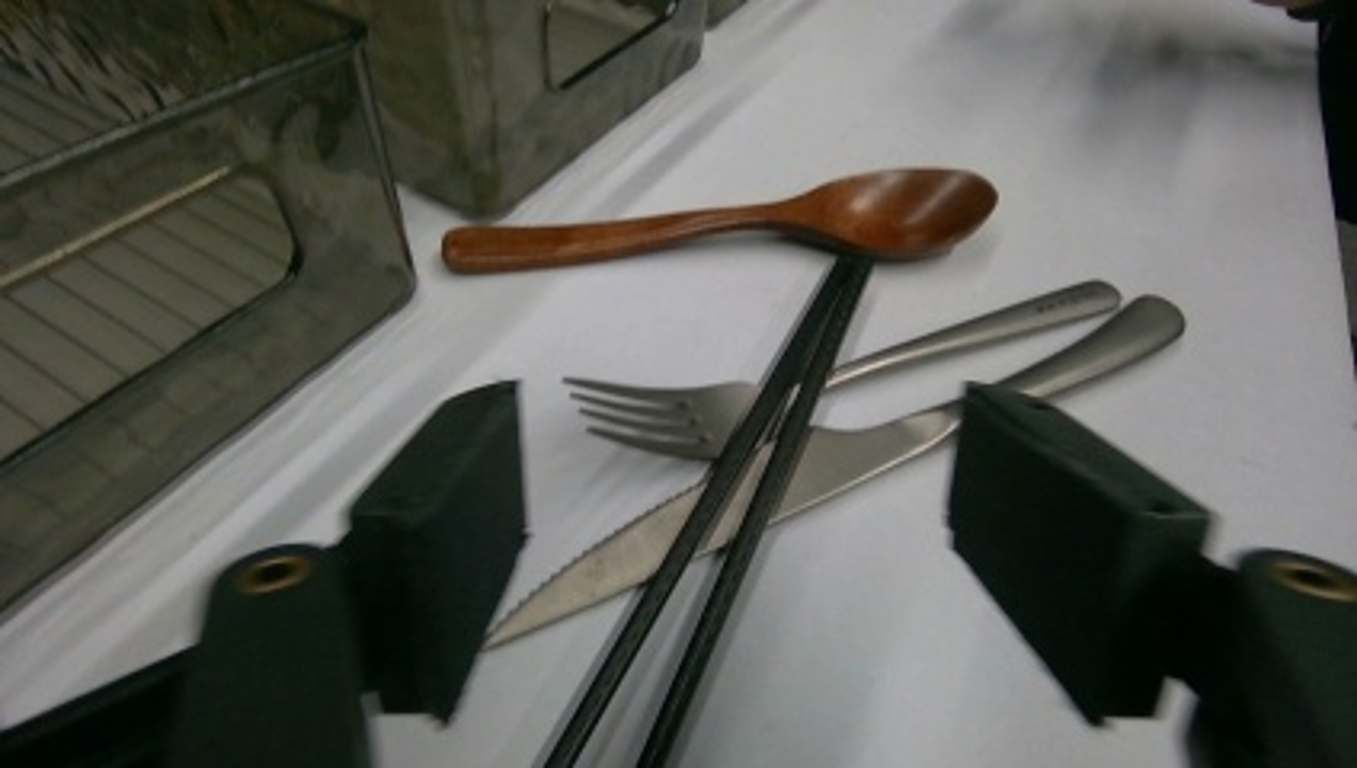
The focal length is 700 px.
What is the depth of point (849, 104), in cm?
30.3
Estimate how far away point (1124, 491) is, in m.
0.069
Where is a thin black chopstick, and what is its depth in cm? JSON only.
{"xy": [776, 481], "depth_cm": 17.5}
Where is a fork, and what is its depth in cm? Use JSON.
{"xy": [676, 424], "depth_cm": 18.2}
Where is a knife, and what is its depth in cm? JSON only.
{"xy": [849, 456], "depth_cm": 18.3}
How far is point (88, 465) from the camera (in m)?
0.141
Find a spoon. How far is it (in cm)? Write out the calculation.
Position in the image: (888, 216)
Endpoints: (455, 228), (986, 211)
Size in pixels = √((986 - 455)² + (228 - 211)²) = 531 px
Real size ≈ 17.4 cm
Distance from the camera = focal length · real size / size in pixels = 700 · 17.4 / 531 = 22.9 cm
